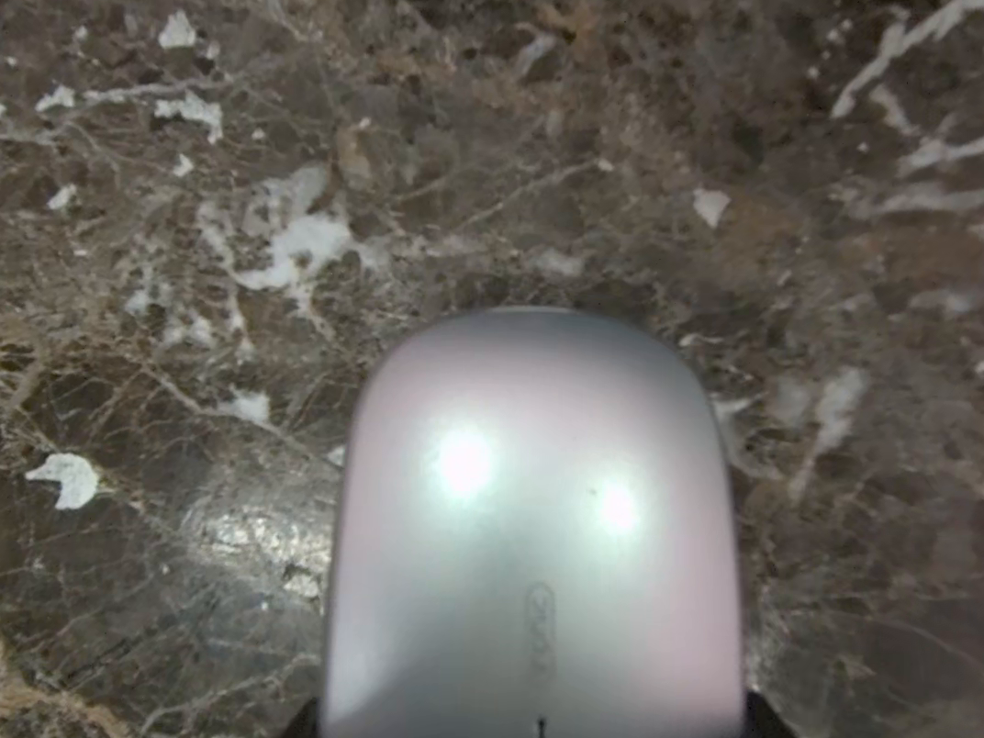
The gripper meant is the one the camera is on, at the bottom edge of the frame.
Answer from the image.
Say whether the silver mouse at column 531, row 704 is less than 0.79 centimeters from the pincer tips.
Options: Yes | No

No

